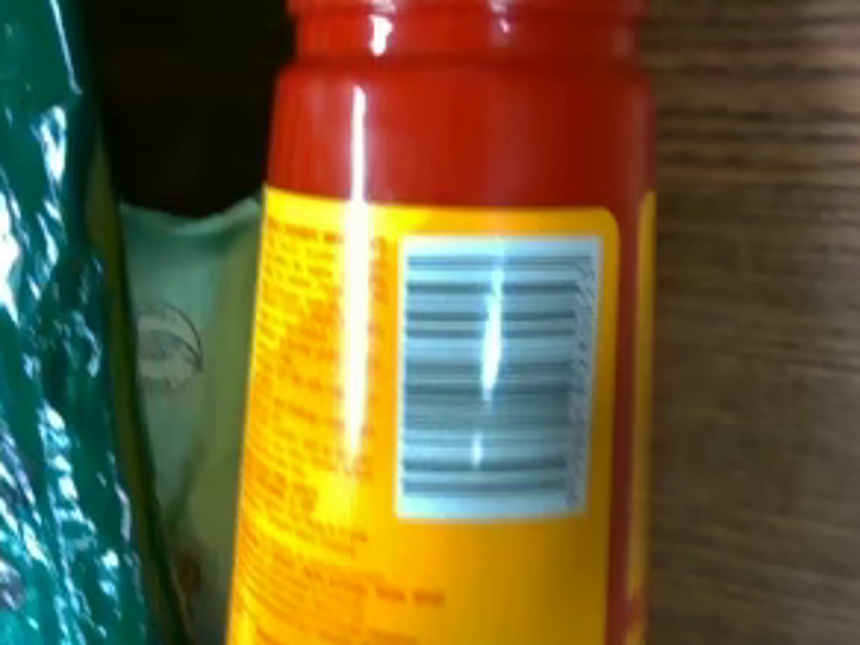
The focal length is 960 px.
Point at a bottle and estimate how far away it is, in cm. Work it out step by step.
Location: (440, 564)
Edge pixels: (245, 430), (646, 440)
Apparent size = √((646 − 245)² + (440 − 430)²) = 401 px
Physical size ≈ 4.7 cm
Depth = focal length × physical size ÷ apparent size = 960 × 4.7 ÷ 401 = 11.3 cm
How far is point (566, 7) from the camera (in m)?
0.096
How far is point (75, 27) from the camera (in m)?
0.114
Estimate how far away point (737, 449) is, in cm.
13.9
